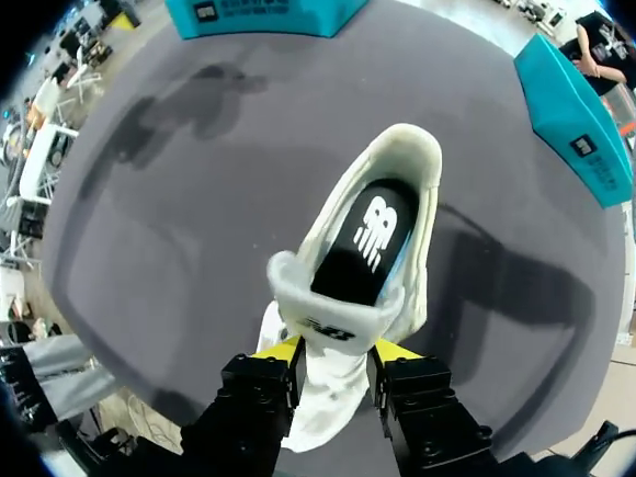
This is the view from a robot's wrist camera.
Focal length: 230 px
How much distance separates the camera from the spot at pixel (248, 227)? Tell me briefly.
0.235 m.
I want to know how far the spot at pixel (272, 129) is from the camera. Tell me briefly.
Roughly 0.253 m.
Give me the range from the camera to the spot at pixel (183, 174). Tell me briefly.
About 0.248 m.
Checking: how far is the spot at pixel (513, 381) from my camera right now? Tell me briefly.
Somewhere near 0.192 m.
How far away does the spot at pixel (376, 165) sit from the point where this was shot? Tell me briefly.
Maybe 0.152 m.
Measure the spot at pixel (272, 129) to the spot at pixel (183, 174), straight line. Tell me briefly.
It comes to 0.124 m.
